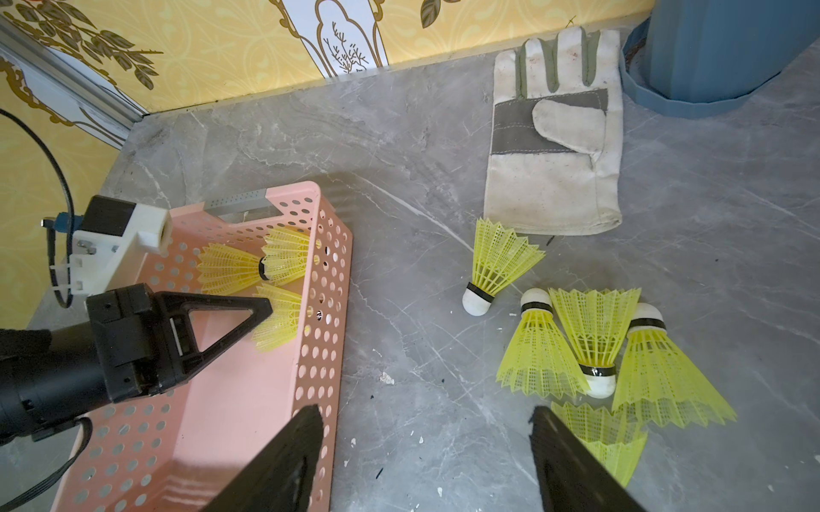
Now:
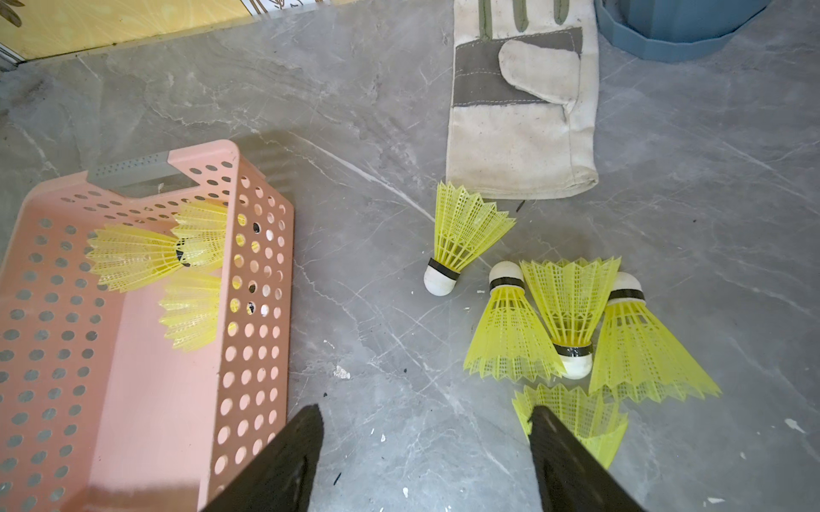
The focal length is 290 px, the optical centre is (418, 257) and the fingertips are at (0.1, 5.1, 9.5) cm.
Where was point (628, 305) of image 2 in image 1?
[650, 333]
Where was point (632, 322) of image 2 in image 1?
[653, 347]
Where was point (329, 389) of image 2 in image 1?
[376, 392]
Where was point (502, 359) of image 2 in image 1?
[531, 376]
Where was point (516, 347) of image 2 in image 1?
[544, 365]
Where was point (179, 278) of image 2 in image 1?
[260, 289]
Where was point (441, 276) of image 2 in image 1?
[478, 298]
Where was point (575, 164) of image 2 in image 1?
[600, 206]
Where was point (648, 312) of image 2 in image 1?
[668, 340]
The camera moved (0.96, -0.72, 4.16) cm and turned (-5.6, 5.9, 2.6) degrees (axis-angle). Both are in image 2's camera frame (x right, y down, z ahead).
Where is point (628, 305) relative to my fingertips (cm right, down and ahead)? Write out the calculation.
Same point in image 1: (650, 333)
Lens distortion: small
With the camera's turn undone = (650, 333) rotated by (5.6, -5.9, -2.6) degrees = (603, 290)
Parallax in x = 603 - 628 = -25 px
Pixels from centre = 603 - 418 = 185 px
Depth = (focal length * move right - pixels from centre * move ahead) / parallax = (290 * 0.96 - 185 * 4.16) / (-25) = (278.4 - 769.6) / (-25) = -491.2 / (-25) = 19.6 cm
Right of the camera: about 14.2 cm
Down from the camera: about 3.0 cm
Offset = (right, down, depth) - fingertips = (14.2, 3.0, 19.6) - (0.1, 5.1, 9.5) = (14.1, -2.1, 10.1) cm
Is that point where the fingertips would close? no
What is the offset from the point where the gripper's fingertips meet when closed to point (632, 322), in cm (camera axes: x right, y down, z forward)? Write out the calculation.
Same point in image 1: (653, 347)
Lens distortion: small
With the camera's turn undone = (653, 347) rotated by (5.6, -5.9, -2.6) degrees = (606, 302)
Parallax in x = 606 - 632 = -26 px
Pixels from centre = 606 - 418 = 188 px
Depth = (focal length * move right - pixels from centre * move ahead) / parallax = (290 * 0.96 - 188 * 4.16) / (-26) = (278.4 - 782.08) / (-26) = -503.68 / (-26) = 19.4 cm
Right of the camera: about 14.3 cm
Down from the camera: about 4.0 cm
Offset = (right, down, depth) - fingertips = (14.3, 4.0, 19.4) - (0.1, 5.1, 9.5) = (14.2, -1.1, 9.9) cm
Is that point where the fingertips would close? no
